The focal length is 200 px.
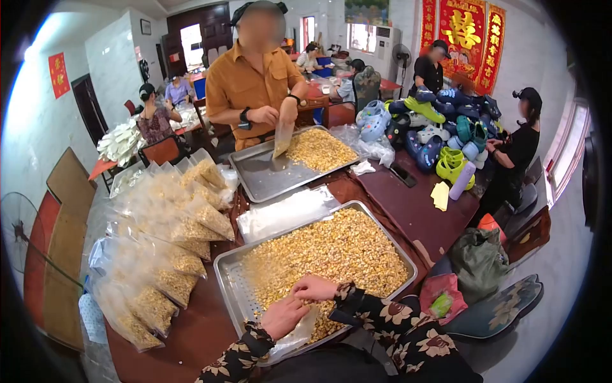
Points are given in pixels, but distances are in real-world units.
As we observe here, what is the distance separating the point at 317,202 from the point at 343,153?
0.328m

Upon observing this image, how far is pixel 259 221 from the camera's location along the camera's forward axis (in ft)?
2.260

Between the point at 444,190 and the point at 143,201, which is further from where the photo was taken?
the point at 444,190

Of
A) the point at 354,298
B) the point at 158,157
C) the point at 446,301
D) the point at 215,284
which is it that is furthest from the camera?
the point at 158,157

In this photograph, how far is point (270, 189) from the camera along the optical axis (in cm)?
84.0

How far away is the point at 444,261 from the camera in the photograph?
0.984 m

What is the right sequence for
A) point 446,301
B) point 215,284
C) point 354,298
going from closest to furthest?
point 354,298 → point 215,284 → point 446,301

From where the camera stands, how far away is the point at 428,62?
1.564 m

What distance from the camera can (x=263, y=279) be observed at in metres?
0.552

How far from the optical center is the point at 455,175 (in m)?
0.817

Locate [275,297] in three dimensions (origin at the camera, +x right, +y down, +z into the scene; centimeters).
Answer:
(-6.8, 34.6, 51.9)

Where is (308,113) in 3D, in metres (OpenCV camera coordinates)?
(0.082, -0.543, 1.482)

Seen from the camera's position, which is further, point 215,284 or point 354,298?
point 215,284

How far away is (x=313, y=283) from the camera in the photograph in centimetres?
41.2

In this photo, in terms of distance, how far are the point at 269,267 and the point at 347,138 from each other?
0.885 metres

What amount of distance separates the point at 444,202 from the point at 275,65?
43.32 inches

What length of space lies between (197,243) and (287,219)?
340mm

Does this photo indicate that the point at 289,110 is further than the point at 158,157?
No

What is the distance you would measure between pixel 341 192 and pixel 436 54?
2040mm

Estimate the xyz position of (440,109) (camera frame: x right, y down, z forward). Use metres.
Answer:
(0.893, -0.458, 0.930)

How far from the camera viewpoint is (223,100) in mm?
861

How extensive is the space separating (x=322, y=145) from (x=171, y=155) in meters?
1.557

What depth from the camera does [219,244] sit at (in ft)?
2.227
